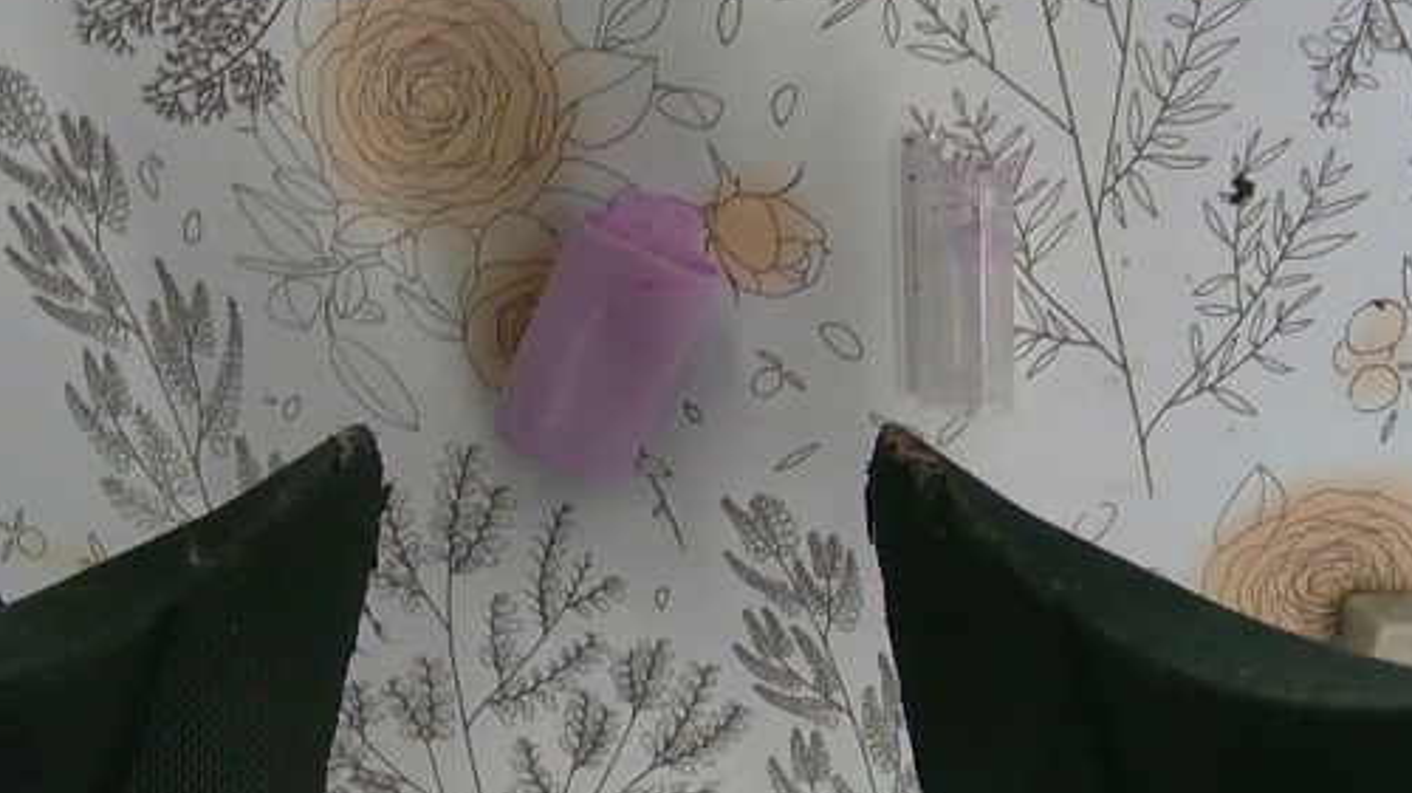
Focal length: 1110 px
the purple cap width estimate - 2.4 cm.
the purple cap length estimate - 4.6 cm.
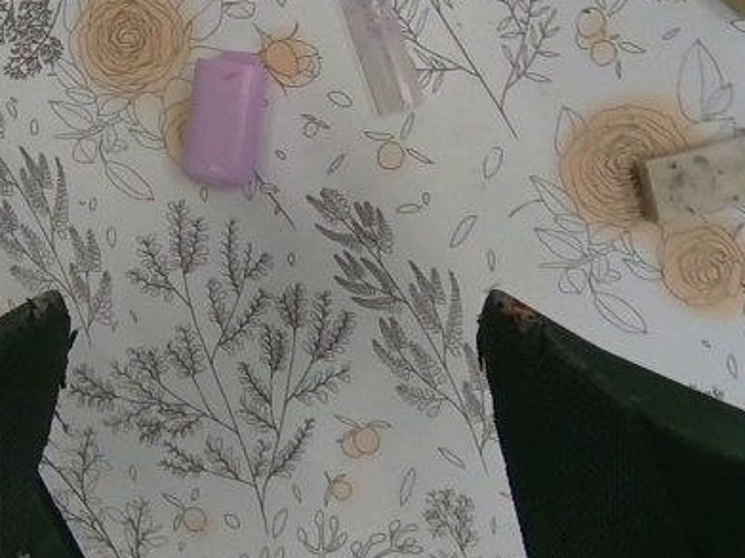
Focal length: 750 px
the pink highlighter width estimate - 2.2 cm.
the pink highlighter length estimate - 4.3 cm.
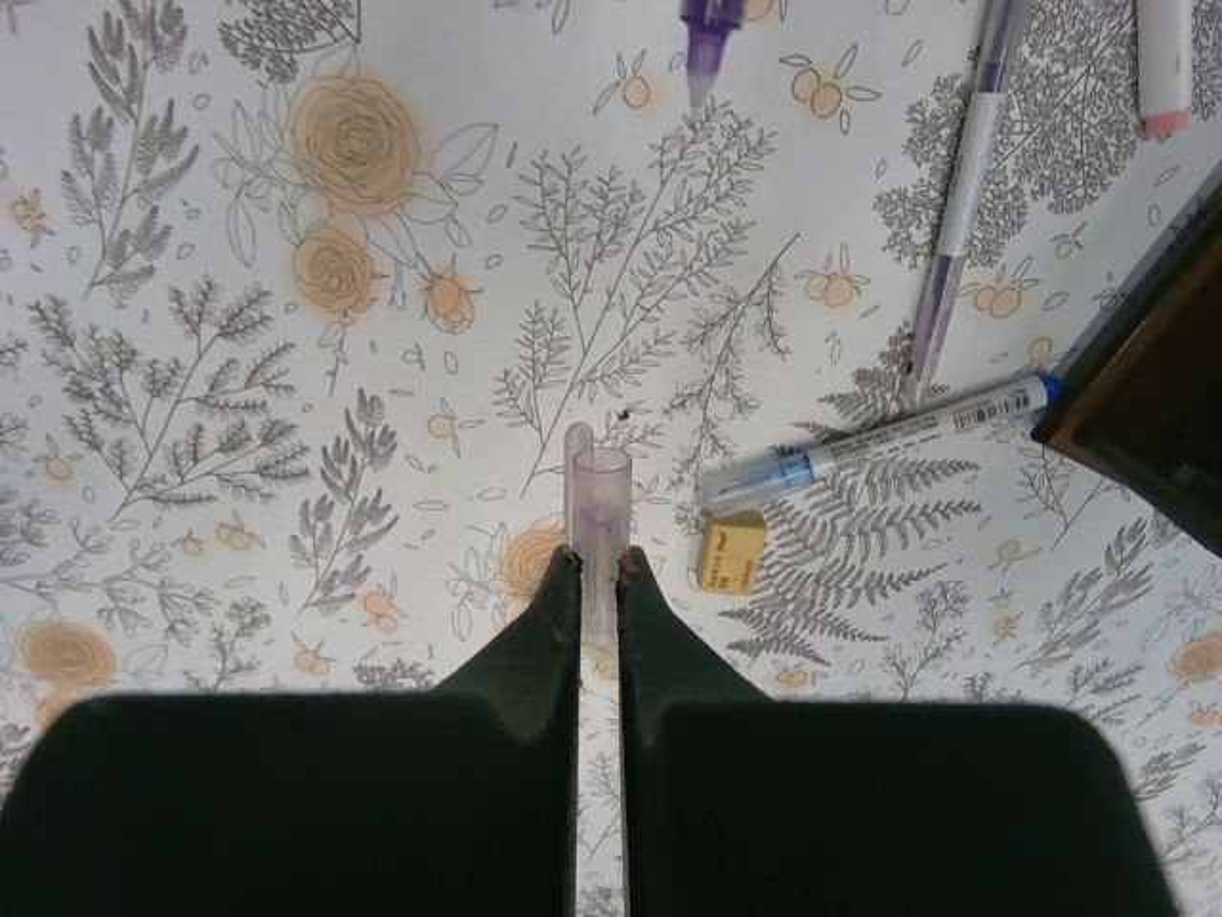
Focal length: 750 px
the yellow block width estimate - 2.3 cm.
